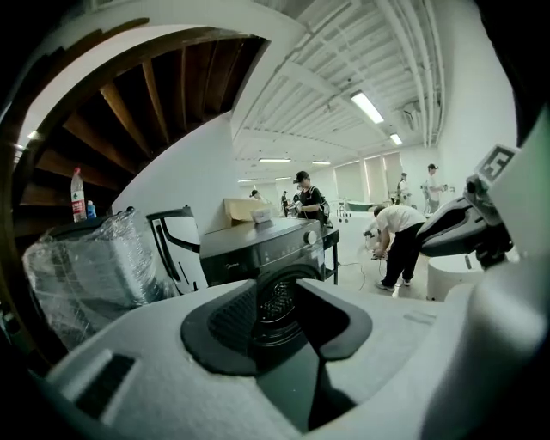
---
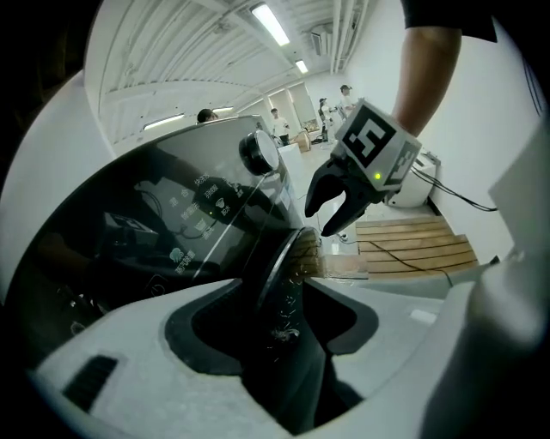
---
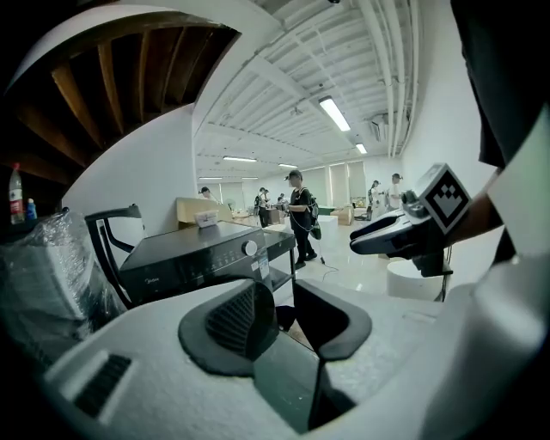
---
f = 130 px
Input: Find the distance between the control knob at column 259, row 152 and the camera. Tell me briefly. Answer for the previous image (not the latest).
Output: The depth is 0.5 feet.
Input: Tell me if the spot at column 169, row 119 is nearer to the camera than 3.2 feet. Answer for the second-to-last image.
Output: No
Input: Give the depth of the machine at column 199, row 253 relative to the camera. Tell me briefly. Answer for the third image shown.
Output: About 1.3 feet.
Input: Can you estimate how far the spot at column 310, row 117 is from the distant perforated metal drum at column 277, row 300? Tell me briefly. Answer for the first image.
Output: 10.5 feet or so.
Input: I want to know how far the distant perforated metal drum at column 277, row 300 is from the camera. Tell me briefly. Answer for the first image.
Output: Somewhere near 1.9 feet.
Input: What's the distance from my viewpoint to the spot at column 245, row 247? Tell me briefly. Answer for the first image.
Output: That's 1.5 feet.
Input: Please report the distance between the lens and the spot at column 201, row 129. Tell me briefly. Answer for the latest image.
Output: 6.4 feet or so.
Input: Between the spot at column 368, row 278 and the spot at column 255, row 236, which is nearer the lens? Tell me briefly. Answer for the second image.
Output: The spot at column 255, row 236, I think.
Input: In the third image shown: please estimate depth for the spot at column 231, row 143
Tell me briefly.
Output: Roughly 10.8 feet.
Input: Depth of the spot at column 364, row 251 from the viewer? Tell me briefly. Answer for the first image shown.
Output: It's 7.6 feet away.
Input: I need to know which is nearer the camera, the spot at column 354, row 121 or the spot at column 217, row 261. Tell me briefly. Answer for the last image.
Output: The spot at column 217, row 261 is in front.
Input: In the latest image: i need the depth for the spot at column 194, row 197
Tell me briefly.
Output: It's about 5.4 feet away.
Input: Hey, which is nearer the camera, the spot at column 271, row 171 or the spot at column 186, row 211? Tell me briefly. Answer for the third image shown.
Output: It looks like the spot at column 186, row 211 is nearer.
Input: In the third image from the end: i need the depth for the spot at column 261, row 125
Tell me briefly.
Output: That's 8.2 feet.
